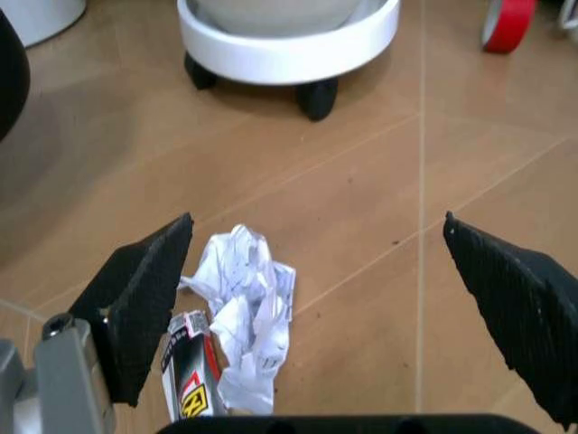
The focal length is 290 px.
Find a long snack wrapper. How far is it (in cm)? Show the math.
Pixel: (190, 366)
Endpoints: (163, 370), (216, 361)
Apparent size = sqrt((216 - 163)**2 + (370 - 361)**2) = 54 px
Physical size ~ 4.9 cm
Depth = focal length * physical size / apparent size = 290 * 4.9 / 54 = 26.3 cm
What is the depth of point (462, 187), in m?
0.393
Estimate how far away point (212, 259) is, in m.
0.310
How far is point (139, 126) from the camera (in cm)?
49.4
